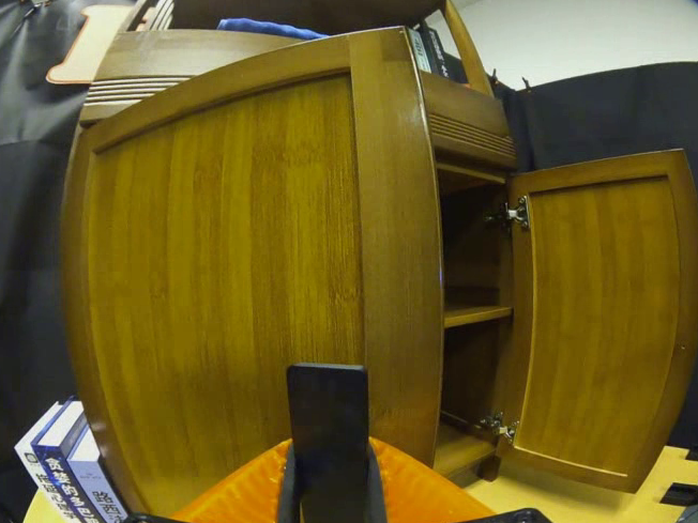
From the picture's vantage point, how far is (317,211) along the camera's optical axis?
152 mm

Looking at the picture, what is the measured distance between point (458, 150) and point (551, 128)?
2.997 feet

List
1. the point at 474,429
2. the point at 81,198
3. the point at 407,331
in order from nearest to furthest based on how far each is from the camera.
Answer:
1. the point at 407,331
2. the point at 81,198
3. the point at 474,429

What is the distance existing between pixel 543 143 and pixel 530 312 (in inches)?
35.13

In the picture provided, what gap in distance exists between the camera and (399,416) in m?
0.135

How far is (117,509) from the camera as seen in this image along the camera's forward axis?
199 millimetres

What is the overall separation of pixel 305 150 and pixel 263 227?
0.047 meters

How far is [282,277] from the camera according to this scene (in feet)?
0.499

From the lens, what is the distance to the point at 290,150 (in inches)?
6.14

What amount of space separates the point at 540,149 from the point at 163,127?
116.3 cm

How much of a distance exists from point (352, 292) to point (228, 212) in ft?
0.245

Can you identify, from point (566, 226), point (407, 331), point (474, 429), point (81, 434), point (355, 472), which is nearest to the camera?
point (355, 472)

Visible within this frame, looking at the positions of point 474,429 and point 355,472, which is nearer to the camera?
point 355,472

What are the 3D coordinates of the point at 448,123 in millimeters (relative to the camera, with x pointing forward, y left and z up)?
(366, -119, 187)

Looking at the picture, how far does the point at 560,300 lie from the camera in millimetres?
373

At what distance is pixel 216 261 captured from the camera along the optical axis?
0.157 m

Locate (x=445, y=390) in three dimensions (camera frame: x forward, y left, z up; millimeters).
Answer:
(559, -178, -261)

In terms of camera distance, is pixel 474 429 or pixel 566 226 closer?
pixel 566 226

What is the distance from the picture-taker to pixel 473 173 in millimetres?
402

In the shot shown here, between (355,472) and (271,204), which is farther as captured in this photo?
(271,204)

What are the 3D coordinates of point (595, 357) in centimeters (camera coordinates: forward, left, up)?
(32.6, -30.7, -12.5)

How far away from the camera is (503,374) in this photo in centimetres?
44.0

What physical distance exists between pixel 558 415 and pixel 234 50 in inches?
23.71
